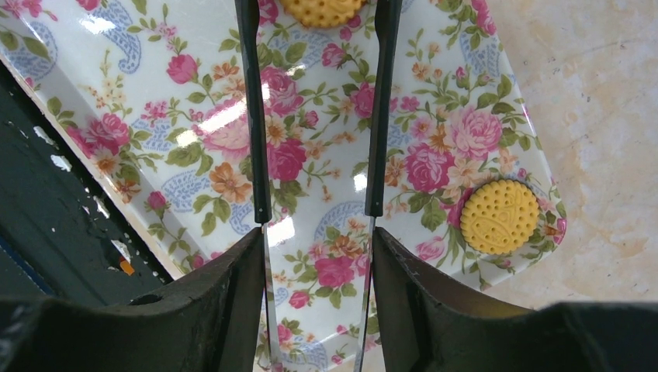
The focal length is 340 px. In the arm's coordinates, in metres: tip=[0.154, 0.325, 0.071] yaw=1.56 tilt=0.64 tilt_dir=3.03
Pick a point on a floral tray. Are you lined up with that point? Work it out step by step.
Floral tray: pixel (194, 131)
Where the gripper would land if it went straight down: (315, 202)
Offset right in the picture ≈ -0.066 m
Offset up in the picture ≈ 0.041 m
Picture right, in the arm's axes = (cos(yaw), sin(yaw)) = (cos(1.56), sin(1.56)) = (0.011, 1.000)
Picture up, in the arm's axes = (-sin(yaw), cos(yaw)) = (-1.000, 0.011)
Move = offset right × picture right + offset up × picture up = -0.066 × (0.011, 1.000) + 0.041 × (-1.000, 0.011) = (-0.042, -0.066) m
Goal = tip + move = (0.154, 0.325) + (-0.042, -0.066) = (0.112, 0.259) m
Distance to move = √((-0.042)² + (-0.066)²) = 0.078 m
Lined up (within 0.02 m)? 0.078 ≥ 0.02, so no
